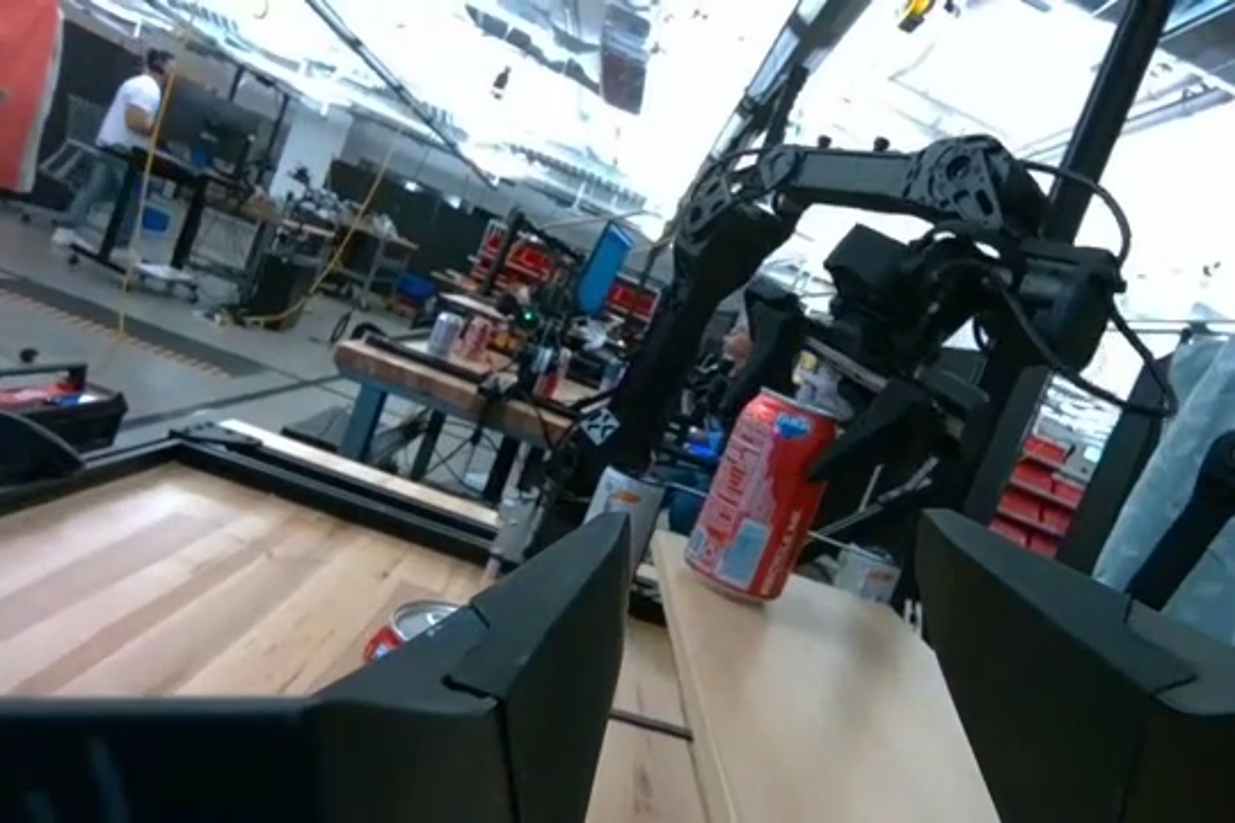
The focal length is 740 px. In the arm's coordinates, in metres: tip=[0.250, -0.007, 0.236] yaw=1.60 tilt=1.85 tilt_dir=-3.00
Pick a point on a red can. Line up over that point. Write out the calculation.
Red can: pixel (746, 538)
Spot straight below the gripper: below the picture
Offset right in the picture ≈ 0.034 m
Offset up in the picture ≈ 0.339 m
Picture right, in the arm's axes = (cos(yaw), sin(yaw)) = (cos(1.60), sin(1.60)) = (-0.029, 1.000)
Picture up, in the arm's axes = (-sin(yaw), cos(yaw)) = (-1.000, -0.029)
Move = offset right * picture right + offset up * picture up = 0.034 * (-0.029, 1.000) + 0.339 * (-1.000, -0.029) = (-0.340, 0.024) m
Target = tip + move = (0.250, -0.007) + (-0.340, 0.024) = (-0.090, 0.017) m
Distance to move = sqrt((-0.340)^2 + 0.024^2) = 0.341 m
Lined up before moving (within 0.02 m)? 0.341 >= 0.02, so no
